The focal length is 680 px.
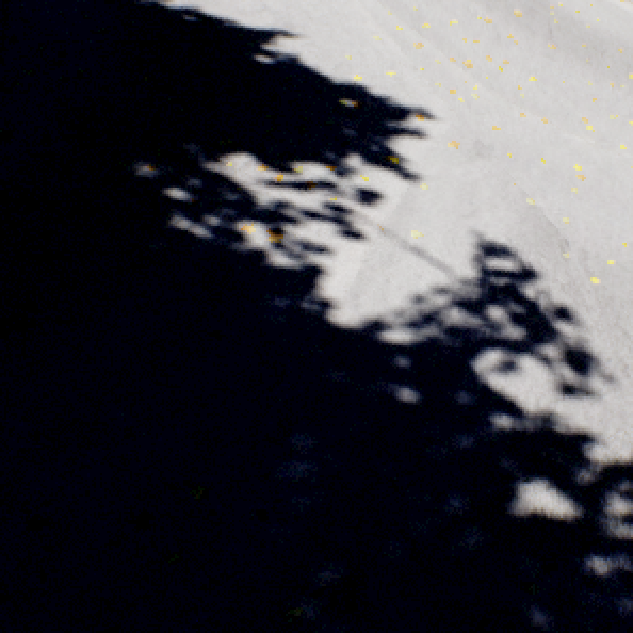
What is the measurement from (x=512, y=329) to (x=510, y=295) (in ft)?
1.25

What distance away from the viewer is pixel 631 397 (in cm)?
528

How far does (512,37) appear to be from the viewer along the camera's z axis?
8.77m

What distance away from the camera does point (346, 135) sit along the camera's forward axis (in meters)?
7.10

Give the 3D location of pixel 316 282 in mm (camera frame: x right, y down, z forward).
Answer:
(47, -311, 5832)

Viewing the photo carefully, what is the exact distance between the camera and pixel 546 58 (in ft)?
27.9

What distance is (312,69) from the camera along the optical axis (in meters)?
7.81

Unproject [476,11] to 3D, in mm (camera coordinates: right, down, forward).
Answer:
(2297, -4411, 9149)

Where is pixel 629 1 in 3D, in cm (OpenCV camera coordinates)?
(513, -520, 992)

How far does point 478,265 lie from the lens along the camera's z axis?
607 centimetres

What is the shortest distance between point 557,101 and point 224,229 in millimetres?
4545

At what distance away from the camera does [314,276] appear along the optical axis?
587 cm

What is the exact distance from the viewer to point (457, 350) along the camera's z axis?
548cm

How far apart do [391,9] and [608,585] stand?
753 cm

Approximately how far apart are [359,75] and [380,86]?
0.30m

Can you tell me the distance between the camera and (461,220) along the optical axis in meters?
6.42
